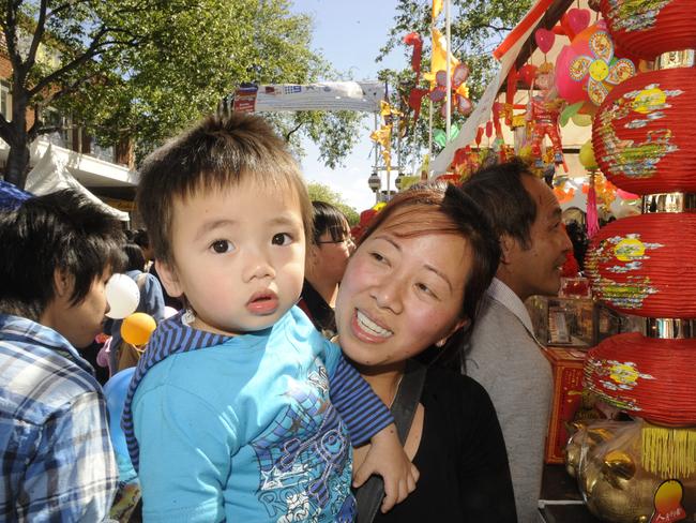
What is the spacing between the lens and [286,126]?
2794 cm

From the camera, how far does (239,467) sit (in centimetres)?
113

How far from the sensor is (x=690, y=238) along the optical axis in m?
1.49

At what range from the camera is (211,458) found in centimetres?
105

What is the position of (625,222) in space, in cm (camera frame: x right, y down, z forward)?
(86, -12, 162)

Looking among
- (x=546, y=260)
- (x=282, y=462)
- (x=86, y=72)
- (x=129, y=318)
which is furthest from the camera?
(x=86, y=72)

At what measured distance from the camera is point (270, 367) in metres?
1.20

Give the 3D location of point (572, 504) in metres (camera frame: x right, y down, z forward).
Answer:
(0.89, 0.97, 2.08)

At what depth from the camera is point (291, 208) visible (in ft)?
4.31

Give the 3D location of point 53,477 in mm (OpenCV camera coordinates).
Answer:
(-781, 571, 1383)

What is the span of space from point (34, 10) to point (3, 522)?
50.9 ft

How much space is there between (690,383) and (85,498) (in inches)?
67.7

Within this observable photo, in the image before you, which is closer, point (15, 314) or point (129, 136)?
point (15, 314)

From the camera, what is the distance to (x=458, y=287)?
1528 mm

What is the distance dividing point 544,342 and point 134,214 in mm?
2554

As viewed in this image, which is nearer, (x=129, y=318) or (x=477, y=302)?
(x=477, y=302)

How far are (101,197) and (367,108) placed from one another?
652 inches

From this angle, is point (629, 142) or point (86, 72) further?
point (86, 72)

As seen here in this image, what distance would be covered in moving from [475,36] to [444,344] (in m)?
16.2

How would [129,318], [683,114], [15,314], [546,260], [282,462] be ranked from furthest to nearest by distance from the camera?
[129,318] > [546,260] > [15,314] > [683,114] > [282,462]

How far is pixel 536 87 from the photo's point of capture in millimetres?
4512

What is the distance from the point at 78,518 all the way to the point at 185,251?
0.81m

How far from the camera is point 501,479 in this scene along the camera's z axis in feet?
5.13
